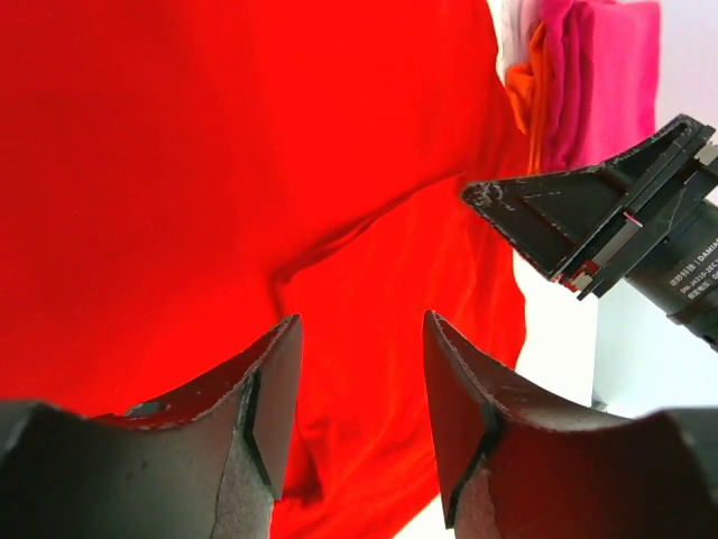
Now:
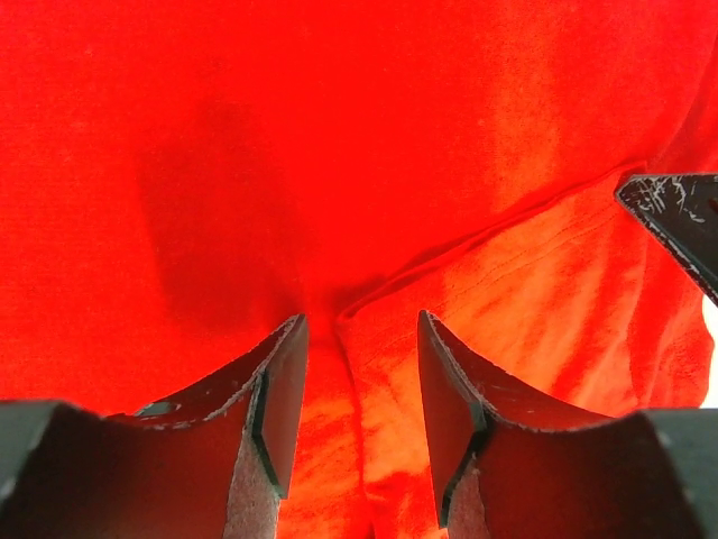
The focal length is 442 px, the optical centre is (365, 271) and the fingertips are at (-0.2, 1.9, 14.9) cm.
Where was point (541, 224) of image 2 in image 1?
[406, 211]
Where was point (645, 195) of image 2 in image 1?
[478, 195]
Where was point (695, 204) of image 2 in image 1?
[508, 199]
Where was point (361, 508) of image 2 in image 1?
[298, 446]
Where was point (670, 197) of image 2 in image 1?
[493, 195]
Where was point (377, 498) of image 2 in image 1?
[312, 434]
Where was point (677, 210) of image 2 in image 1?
[498, 204]
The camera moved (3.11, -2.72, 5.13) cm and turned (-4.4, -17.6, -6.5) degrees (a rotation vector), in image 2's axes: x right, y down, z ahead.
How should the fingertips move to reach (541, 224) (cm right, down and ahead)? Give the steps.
Same point in image 1: (406, 211)
Lens distortion: small
Corrected for the turn = (406, 211) rotated by (4.4, 17.6, 6.5) degrees = (563, 183)
Parallax in y = 183 - 224 = -41 px
Pixels from centre = 183 - 271 = -88 px
Depth = (focal length * move down - pixels from centre * move ahead) / parallax = (442 * (-2.72) - (-88) * 5.13) / (-41) = (-1202.24 - (-451.44)) / (-41) = -750.8 / (-41) = 18.3 cm
Right of the camera = (x - centre x) * depth / focal length = (541 - 365) * 18.3 / 442 = 7.3 cm
Down from the camera = (y - centre y) * depth / focal length = (224 - 271) * 18.3 / 442 = -1.9 cm
From the fingertips = (right, down, depth) - fingertips = (7.3, -1.9, 18.3) - (-0.2, 1.9, 14.9) = (7.5, -3.8, 3.4) cm
If I closed now, would that point be between the fingertips? no
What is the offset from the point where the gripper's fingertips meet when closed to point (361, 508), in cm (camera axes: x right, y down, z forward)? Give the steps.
Same point in image 1: (298, 446)
Lens distortion: small
Corrected for the turn = (298, 446) rotated by (4.4, 17.6, 6.5) degrees = (418, 406)
Parallax in y = 406 - 508 = -102 px
Pixels from centre = 406 - 271 = 135 px
Depth = (focal length * move down - pixels from centre * move ahead) / parallax = (442 * (-2.72) - 135 * 5.13) / (-102) = (-1202.24 - 692.55) / (-102) = -1894.79 / (-102) = 18.6 cm
Right of the camera = (x - centre x) * depth / focal length = (361 - 365) * 18.6 / 442 = -0.2 cm
Down from the camera = (y - centre y) * depth / focal length = (508 - 271) * 18.6 / 442 = 10.0 cm
From the fingertips = (right, down, depth) - fingertips = (-0.2, 10.0, 18.6) - (-0.2, 1.9, 14.9) = (0.0, 8.1, 3.7) cm
If I closed now, would that point be between the fingertips? no
